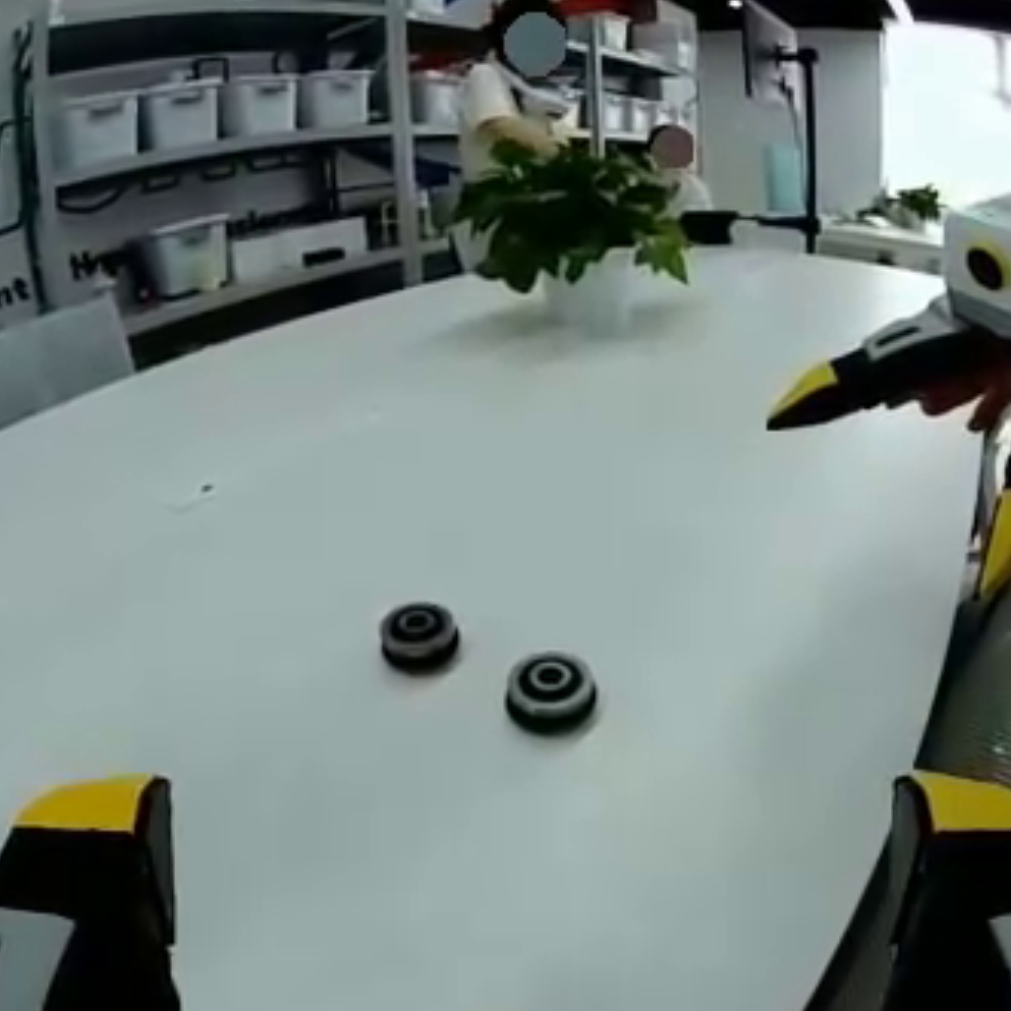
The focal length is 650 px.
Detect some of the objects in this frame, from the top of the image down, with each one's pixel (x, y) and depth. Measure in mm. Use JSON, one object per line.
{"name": "white storage bin", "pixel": [609, 32], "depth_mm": 3283}
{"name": "white storage bin", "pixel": [673, 44], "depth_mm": 3761}
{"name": "white storage bin", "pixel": [340, 99], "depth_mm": 2051}
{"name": "white storage bin", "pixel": [251, 105], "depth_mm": 1788}
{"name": "white storage bin", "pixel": [181, 114], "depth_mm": 1624}
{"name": "white storage bin", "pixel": [93, 129], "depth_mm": 1380}
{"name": "green potted plant", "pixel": [911, 209], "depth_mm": 3572}
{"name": "green potted plant", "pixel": [581, 227], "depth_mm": 883}
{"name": "white storage bin", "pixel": [334, 242], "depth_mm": 2535}
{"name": "white storage bin", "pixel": [187, 258], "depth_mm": 2003}
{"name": "white storage bin", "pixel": [258, 258], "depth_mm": 2301}
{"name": "gray metal shelf", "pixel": [169, 313], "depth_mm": 1914}
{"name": "black round wheel", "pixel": [416, 636], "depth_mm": 339}
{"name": "black round wheel", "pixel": [548, 694], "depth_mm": 300}

